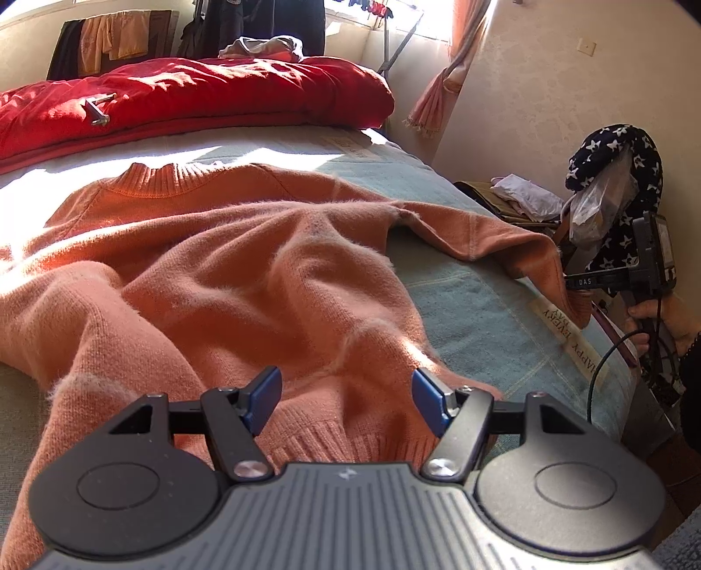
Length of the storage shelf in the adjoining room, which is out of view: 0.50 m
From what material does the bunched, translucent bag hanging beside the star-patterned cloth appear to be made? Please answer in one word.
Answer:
Plastic
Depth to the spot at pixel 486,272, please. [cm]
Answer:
41.6 cm
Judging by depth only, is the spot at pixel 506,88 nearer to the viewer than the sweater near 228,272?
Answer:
no
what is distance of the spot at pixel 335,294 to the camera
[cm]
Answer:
22.3 cm
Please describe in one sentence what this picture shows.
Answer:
A knitted garment is spread out on a bed in a sunlit room, with a gripper in the foreground, a hand holding a dark device at the right, and a rolled red quilt and hanging clothes in the background.
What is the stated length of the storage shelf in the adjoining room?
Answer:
0.50 m
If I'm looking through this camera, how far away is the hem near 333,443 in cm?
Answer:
14.2 cm
